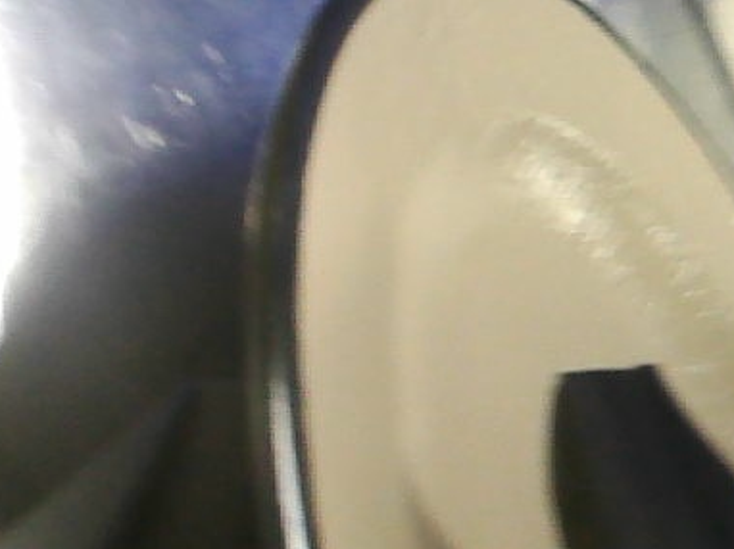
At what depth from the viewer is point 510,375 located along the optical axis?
18.2cm

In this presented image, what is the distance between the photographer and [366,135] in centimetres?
14.4

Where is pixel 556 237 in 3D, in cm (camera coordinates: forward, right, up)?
(22.0, 4.5, 0.9)

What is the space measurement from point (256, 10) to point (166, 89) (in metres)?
0.040

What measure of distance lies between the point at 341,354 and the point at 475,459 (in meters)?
0.048

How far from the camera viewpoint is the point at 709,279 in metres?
0.249

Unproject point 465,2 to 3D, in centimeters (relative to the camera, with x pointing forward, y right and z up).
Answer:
(17.2, 1.9, 5.1)

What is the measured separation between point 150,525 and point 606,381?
4.8cm

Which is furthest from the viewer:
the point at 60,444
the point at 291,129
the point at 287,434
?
the point at 60,444

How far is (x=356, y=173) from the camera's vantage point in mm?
140

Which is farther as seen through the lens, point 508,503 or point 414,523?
point 508,503

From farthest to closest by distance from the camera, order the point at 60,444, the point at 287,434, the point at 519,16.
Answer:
the point at 519,16 > the point at 60,444 > the point at 287,434

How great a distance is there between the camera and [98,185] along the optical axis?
0.579 feet

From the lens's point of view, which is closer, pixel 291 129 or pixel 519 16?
pixel 291 129

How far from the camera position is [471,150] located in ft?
0.615

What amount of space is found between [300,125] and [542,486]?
0.088 metres

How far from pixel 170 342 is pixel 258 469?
0.086m

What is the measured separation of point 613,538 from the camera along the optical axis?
78 millimetres

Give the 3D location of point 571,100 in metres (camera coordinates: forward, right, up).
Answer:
(0.217, 0.048, 0.041)

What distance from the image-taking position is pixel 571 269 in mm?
221

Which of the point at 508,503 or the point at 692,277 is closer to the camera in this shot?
the point at 508,503

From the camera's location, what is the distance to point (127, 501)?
0.086 metres
